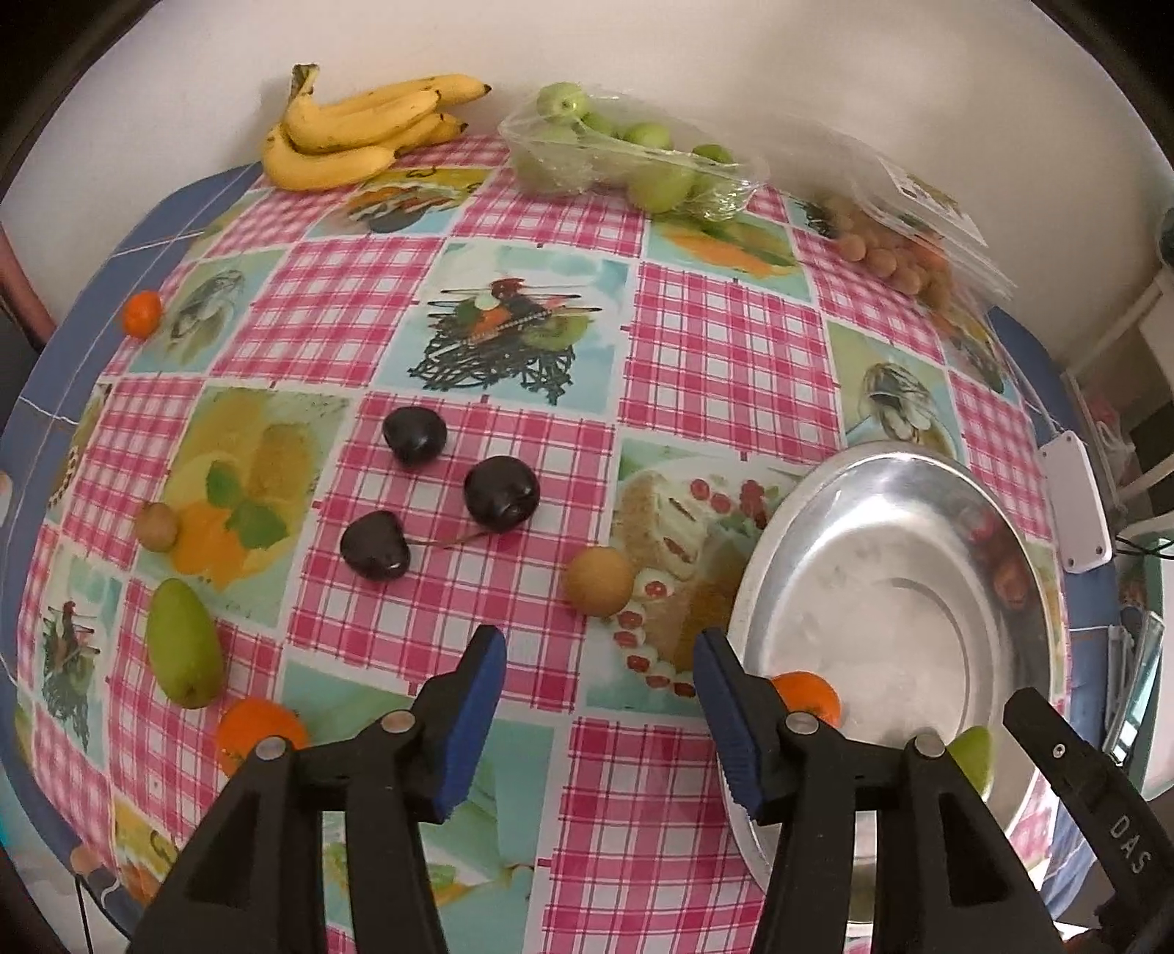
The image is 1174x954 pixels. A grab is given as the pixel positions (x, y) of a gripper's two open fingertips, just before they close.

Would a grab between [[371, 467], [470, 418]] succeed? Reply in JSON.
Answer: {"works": true}

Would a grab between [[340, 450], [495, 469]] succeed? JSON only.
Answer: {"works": false, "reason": "blocked"}

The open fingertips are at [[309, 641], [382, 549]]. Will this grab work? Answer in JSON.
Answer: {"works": false, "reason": "finger_hits_object"}

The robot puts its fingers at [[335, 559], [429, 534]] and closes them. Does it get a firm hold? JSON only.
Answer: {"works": true}

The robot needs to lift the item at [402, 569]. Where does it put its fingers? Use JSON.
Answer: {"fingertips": [[347, 600], [421, 504]]}

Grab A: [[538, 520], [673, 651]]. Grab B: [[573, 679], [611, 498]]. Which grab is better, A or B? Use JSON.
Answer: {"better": "B", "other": "blocked"}

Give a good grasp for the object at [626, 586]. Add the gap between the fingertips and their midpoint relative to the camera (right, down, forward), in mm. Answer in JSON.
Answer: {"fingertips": [[543, 553], [651, 616]], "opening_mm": 47, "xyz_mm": [1, 26, 168]}

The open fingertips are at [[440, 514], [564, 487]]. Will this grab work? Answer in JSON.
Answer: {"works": true}

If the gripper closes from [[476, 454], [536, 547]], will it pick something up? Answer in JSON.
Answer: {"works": true}

